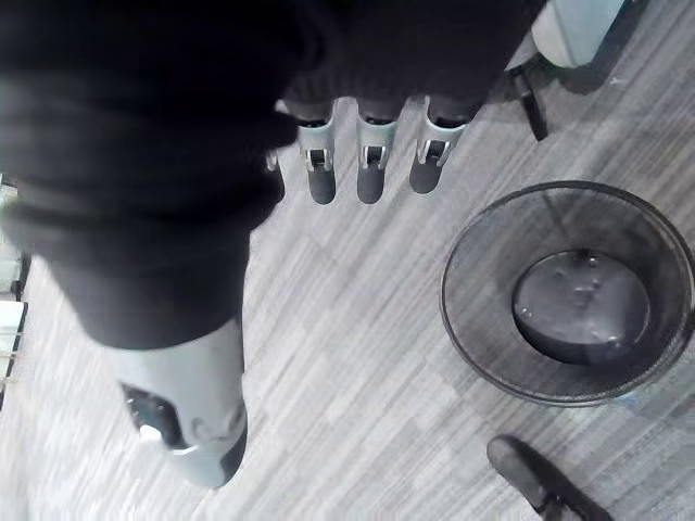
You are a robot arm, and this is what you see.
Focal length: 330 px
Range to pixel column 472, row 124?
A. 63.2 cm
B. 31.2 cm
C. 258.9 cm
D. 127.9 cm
A. 63.2 cm
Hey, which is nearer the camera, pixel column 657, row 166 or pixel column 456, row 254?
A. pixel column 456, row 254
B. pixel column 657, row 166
A. pixel column 456, row 254
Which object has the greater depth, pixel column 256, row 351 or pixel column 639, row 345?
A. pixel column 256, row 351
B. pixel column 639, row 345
A. pixel column 256, row 351
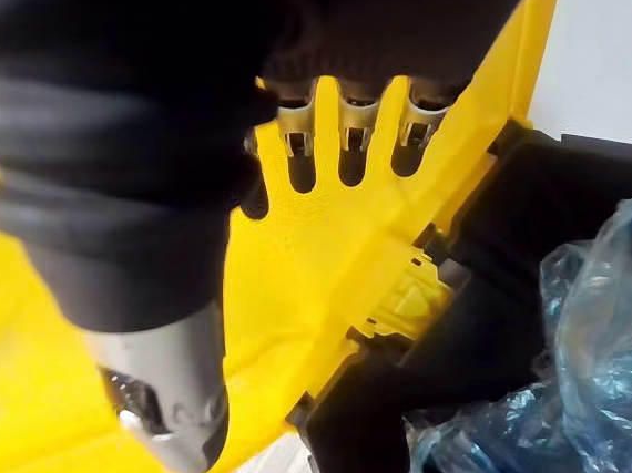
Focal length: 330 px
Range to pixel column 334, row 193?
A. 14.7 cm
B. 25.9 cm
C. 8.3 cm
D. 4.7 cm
B. 25.9 cm
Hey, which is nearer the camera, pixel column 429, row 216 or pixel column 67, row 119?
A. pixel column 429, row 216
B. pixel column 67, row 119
B. pixel column 67, row 119
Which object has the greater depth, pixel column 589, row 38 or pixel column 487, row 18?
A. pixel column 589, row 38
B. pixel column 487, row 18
A. pixel column 589, row 38
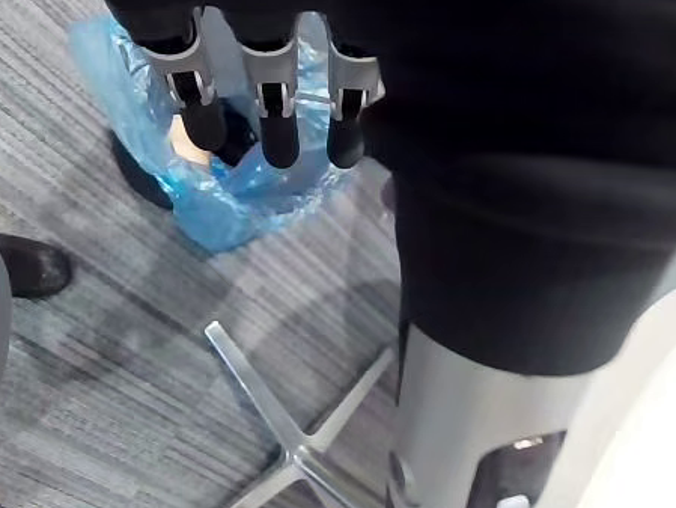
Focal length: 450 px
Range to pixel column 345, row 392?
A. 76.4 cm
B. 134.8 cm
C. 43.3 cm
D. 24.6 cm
A. 76.4 cm
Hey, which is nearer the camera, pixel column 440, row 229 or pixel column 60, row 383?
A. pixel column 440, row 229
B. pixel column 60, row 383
A. pixel column 440, row 229
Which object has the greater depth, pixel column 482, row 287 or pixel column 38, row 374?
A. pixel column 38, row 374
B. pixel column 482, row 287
A. pixel column 38, row 374
